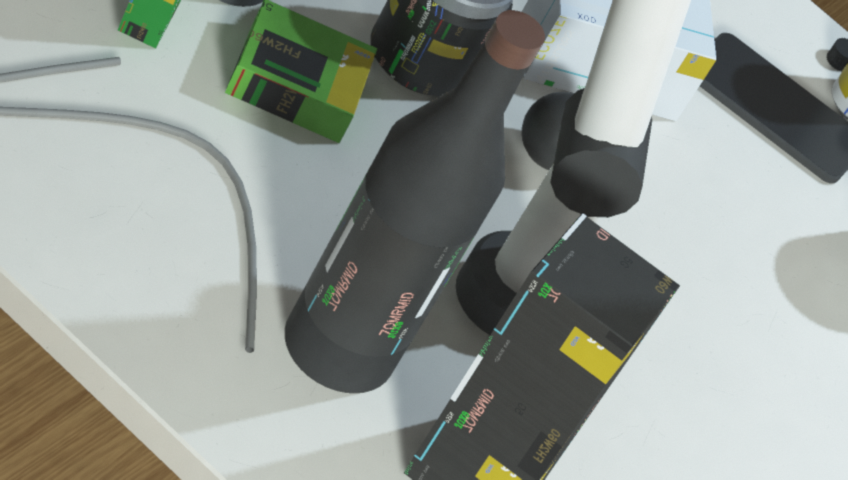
Would the bottle at x=411, y=221 go between two walls 0.12m apart? True or false?
True.
please estimate depth for the bottle at x=411, y=221
Use a full sentence.
The picture puts the bottle at x=411, y=221 at a depth of 1.63m.
So how far is the box at x=301, y=71 from the phone at x=778, y=108? Use a full sentence.
The phone at x=778, y=108 lies at a distance from the box at x=301, y=71 of about 0.40m.
